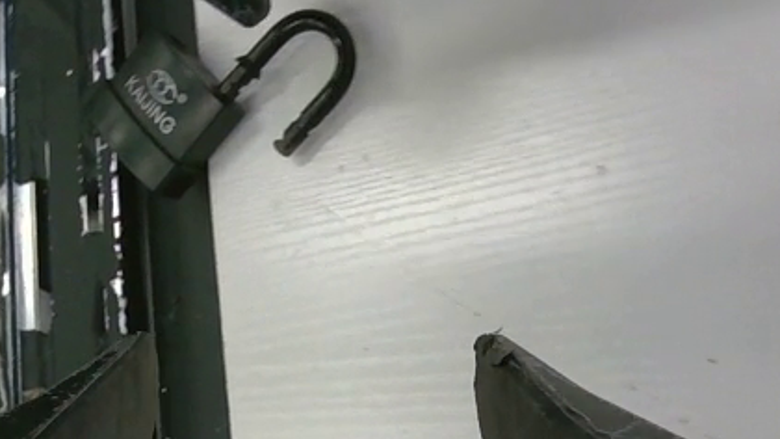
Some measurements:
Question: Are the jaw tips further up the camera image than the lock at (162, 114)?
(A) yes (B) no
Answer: B

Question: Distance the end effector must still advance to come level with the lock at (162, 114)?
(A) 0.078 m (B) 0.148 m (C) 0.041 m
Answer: B

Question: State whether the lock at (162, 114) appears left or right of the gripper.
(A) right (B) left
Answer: B

